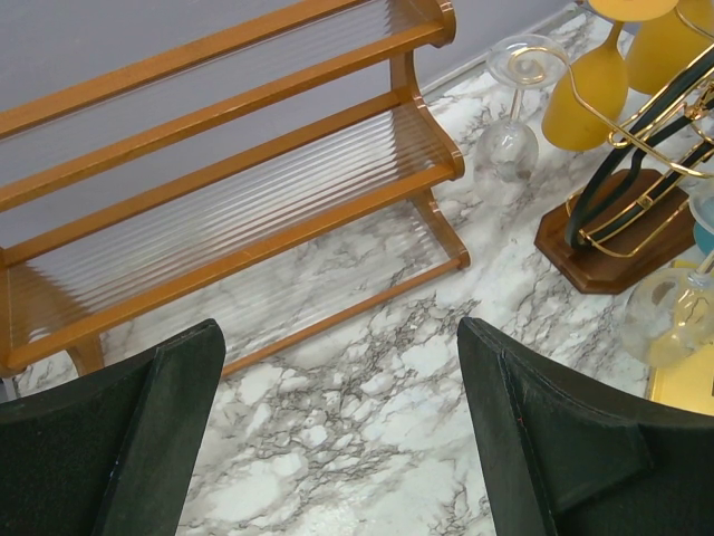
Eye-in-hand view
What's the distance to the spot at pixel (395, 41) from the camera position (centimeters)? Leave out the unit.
35.5
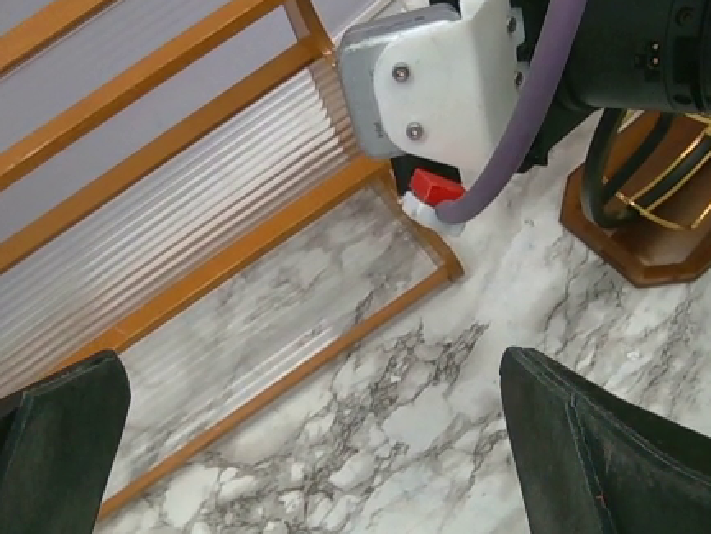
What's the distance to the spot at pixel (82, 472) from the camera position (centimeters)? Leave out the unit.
12.0
